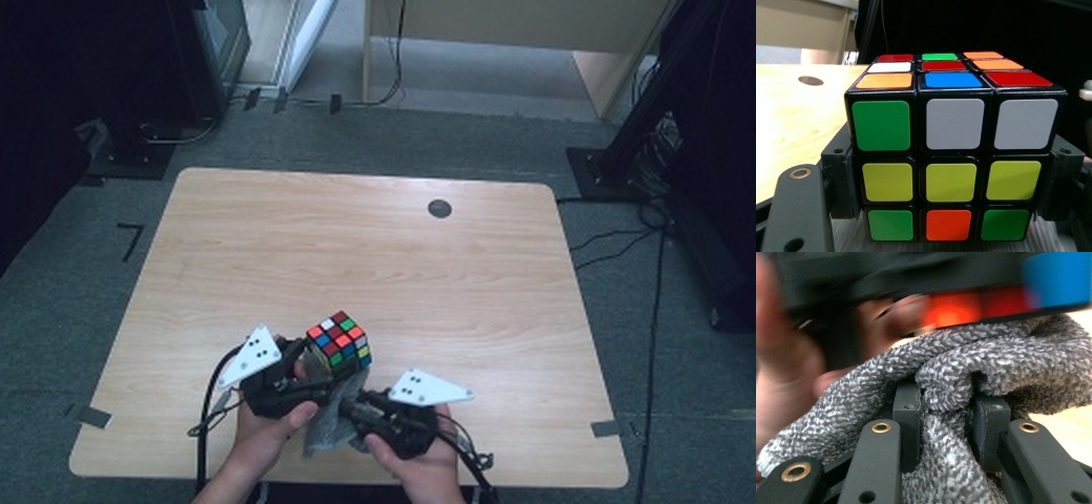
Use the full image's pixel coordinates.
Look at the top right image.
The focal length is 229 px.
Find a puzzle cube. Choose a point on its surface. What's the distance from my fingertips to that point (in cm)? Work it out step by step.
Where the fingertips would meet: at (936, 130), depth: about 11.2 cm
Puzzle cube: at (951, 141), depth: about 7.2 cm
Ahead = object depth - fingertip depth = 7.2 - 11.2 = -4.0 cm
Right of the fingertips: about 0.1 cm
Down from the fingertips: about 0.3 cm
Distance = sqrt(ahead^2 + right^2 + down^2) = sqrt((-4.0)^2 + 0.1^2 + 0.3^2) = 4.0 cm
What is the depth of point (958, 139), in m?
0.07
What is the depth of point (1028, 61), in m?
1.08
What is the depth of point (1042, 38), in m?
1.03
